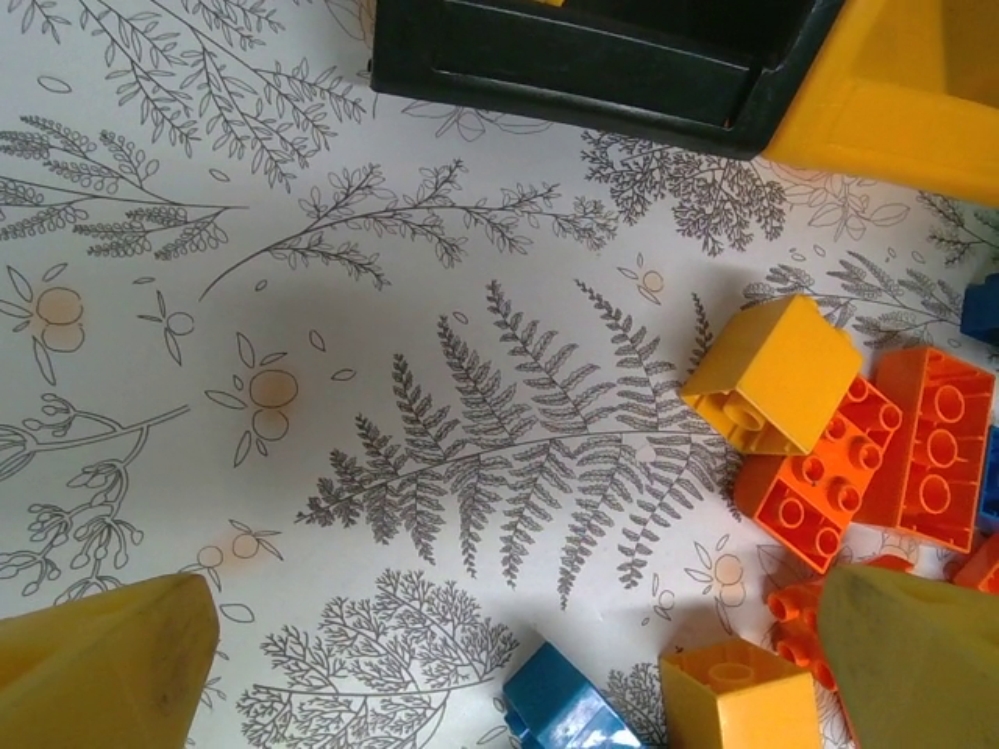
Sweeping a vertical line from the image's left edge toward its right, would it reach the yellow lego at (x=778, y=370) before the blue lego at (x=556, y=710)?
no
After rotating the photo 90 degrees clockwise, is the yellow lego at (x=778, y=370) lower or higher than the blue lego at (x=556, y=710)?
lower
If the right half of the photo were blacked out, could you still see the part of the yellow-orange bin at (x=896, y=102)?
no
Which way should the yellow-orange bin at (x=896, y=102) slide to reach the farther side edge of the photo, right or left?
left
